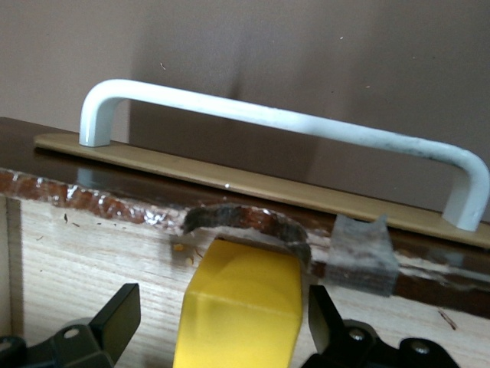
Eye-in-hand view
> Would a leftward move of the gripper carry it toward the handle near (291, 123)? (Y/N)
N
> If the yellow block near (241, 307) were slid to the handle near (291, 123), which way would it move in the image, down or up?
Up
